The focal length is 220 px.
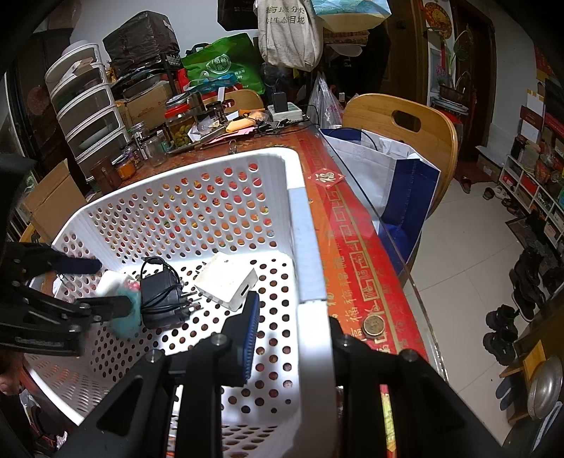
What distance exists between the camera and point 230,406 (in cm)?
13.4

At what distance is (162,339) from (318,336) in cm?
17.3

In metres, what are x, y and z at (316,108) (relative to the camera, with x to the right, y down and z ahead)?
(0.141, -0.511, 0.710)

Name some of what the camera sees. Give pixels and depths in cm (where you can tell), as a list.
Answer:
- wooden chair [405,123]: 46.3 cm
- cardboard box [53,201]
- coin [373,324]: 18.0 cm
- white-blue bag [387,176]: 42.2 cm
- teal charger [129,319]

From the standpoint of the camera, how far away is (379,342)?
170mm

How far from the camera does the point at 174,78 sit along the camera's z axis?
865 millimetres

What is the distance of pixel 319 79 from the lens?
658mm

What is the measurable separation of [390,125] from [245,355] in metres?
0.64

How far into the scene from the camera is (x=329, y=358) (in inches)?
2.57

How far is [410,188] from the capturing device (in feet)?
1.36

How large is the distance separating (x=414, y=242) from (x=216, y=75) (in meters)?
1.13

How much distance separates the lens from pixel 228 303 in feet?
0.59

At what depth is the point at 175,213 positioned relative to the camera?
21.1 cm

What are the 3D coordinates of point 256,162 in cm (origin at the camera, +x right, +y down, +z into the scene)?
(-2.0, -6.8, 17.6)

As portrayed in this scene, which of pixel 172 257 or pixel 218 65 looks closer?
pixel 172 257

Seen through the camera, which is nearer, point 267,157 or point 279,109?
point 267,157

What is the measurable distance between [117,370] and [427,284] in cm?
124.3

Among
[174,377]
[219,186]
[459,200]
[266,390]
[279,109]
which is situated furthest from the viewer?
[459,200]
